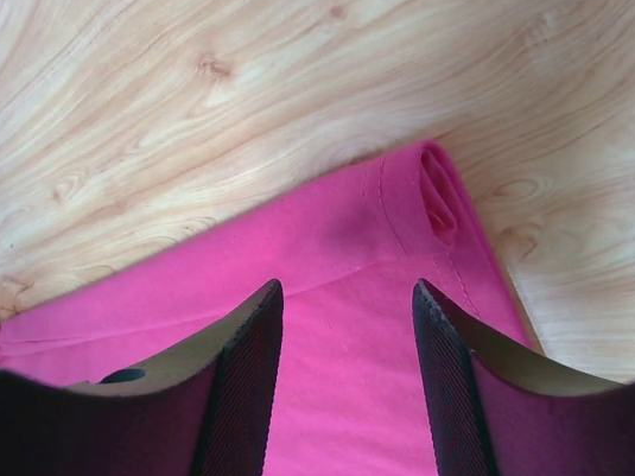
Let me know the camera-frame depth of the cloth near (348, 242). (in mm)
167 mm.

